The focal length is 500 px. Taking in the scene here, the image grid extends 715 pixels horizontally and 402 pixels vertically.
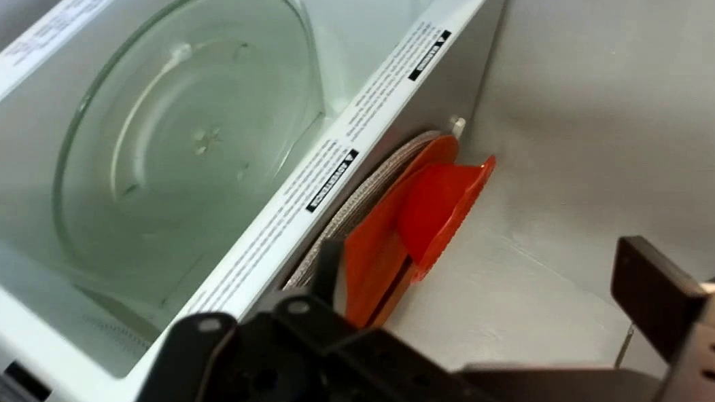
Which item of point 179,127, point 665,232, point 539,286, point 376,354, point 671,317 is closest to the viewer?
point 376,354

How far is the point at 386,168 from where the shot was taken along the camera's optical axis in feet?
1.25

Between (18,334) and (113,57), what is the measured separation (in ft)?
0.74

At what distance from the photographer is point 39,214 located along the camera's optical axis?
0.45 m

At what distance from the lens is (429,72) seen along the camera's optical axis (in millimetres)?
368

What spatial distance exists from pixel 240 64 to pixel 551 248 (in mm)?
539

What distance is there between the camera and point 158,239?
60.6 centimetres

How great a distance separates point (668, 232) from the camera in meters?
0.59

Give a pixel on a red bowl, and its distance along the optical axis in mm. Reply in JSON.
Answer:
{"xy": [434, 208], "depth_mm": 423}

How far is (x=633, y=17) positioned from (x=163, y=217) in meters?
0.53

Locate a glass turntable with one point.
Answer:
(203, 128)

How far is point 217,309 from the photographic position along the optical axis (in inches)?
12.07

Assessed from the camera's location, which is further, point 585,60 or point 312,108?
point 312,108

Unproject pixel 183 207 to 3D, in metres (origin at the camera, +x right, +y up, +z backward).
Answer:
(-0.208, -0.008, -0.616)

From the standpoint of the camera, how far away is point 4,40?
0.41m

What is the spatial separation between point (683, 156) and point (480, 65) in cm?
23.2

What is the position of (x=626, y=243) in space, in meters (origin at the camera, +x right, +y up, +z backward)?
(0.083, -0.013, -0.149)

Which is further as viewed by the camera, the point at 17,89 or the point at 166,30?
the point at 166,30

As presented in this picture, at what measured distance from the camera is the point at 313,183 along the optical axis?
0.34m
